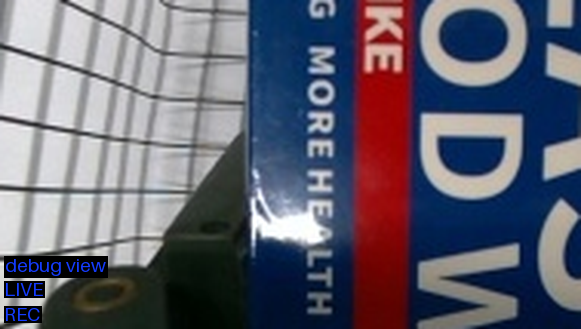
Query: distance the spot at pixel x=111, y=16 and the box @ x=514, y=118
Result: 176mm
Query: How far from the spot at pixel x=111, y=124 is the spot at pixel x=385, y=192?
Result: 162mm
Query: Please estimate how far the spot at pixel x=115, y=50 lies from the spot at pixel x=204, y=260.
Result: 153mm
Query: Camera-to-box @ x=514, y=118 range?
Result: 54mm
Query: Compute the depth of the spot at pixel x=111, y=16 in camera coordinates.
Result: 210mm
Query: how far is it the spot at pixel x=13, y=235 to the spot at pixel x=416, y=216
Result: 182mm
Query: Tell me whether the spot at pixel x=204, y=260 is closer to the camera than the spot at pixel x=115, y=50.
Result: yep
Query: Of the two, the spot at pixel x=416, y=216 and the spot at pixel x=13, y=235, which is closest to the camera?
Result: the spot at pixel x=416, y=216
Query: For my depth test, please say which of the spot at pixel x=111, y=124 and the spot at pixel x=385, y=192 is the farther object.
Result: the spot at pixel x=111, y=124
